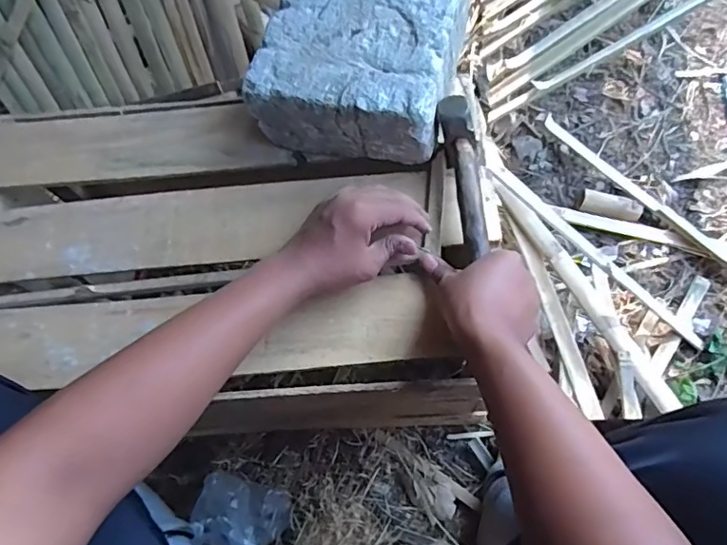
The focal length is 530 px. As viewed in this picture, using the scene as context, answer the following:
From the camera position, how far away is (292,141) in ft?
1.958

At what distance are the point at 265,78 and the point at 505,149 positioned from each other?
0.560m

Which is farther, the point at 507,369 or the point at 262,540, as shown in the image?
the point at 262,540

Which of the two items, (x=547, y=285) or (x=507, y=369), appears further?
(x=547, y=285)

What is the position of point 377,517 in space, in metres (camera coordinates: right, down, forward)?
(0.021, 0.365, 0.777)

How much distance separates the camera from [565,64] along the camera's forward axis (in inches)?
32.68

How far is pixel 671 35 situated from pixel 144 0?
0.947 m

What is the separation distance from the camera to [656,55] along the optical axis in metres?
1.001

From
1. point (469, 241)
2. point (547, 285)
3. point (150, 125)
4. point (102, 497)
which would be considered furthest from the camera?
point (547, 285)

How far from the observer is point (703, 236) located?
0.875m

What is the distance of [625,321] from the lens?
0.863m

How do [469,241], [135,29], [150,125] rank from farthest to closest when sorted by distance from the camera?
[135,29] → [150,125] → [469,241]

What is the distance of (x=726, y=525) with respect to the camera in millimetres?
323

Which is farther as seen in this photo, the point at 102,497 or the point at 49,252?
the point at 49,252

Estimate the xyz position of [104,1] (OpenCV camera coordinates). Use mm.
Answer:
(-415, -434, 889)

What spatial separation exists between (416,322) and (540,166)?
554 millimetres

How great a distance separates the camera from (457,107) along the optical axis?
53.3 centimetres

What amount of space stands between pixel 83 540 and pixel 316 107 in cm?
41.0

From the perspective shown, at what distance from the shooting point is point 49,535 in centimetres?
32.4

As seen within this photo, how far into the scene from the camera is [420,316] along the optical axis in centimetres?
53.5

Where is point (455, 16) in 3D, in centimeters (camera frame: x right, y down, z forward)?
(9.4, -25.9, 55.2)

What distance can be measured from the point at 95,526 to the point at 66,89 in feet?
2.762

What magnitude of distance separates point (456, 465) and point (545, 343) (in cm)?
24.2
